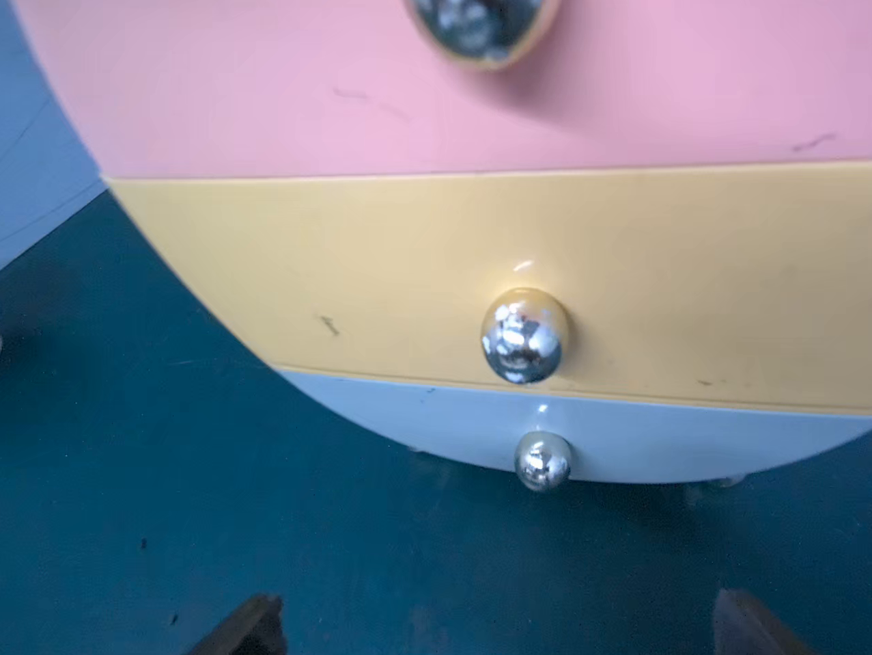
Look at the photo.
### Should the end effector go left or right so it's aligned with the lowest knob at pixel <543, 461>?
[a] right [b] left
[a] right

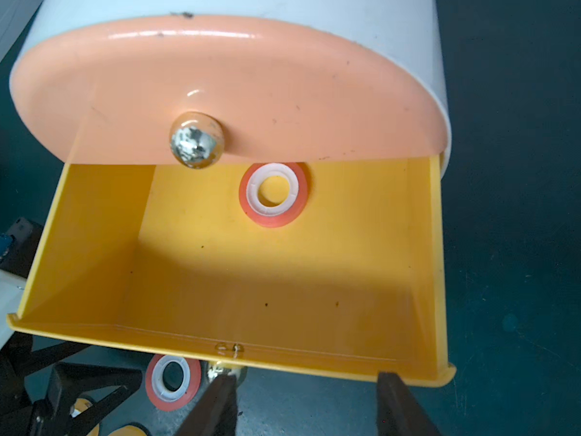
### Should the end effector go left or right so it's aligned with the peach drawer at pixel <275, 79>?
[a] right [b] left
[b] left

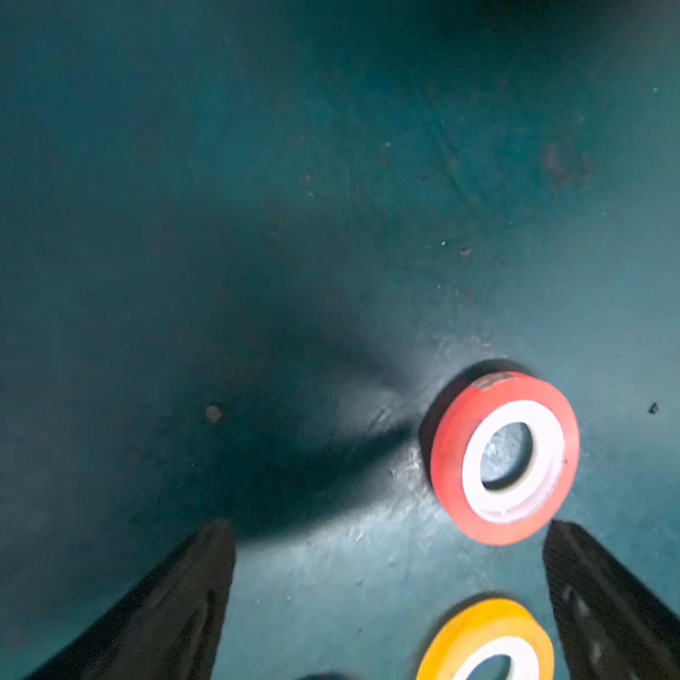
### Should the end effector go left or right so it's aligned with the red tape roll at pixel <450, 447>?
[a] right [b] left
[a] right

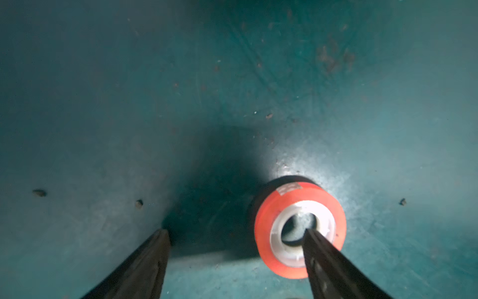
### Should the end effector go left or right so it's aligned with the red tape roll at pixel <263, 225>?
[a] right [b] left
[a] right

